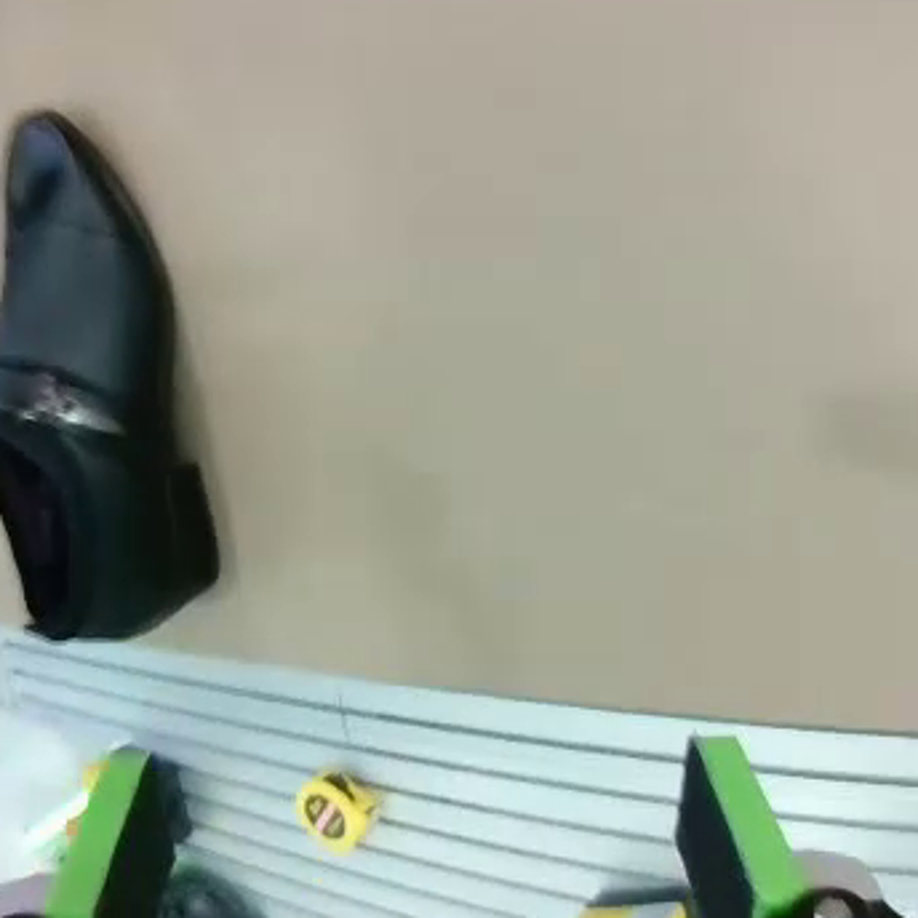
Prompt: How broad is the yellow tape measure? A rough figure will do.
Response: 56 millimeters

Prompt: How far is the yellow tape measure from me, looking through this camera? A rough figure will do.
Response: 690 millimeters

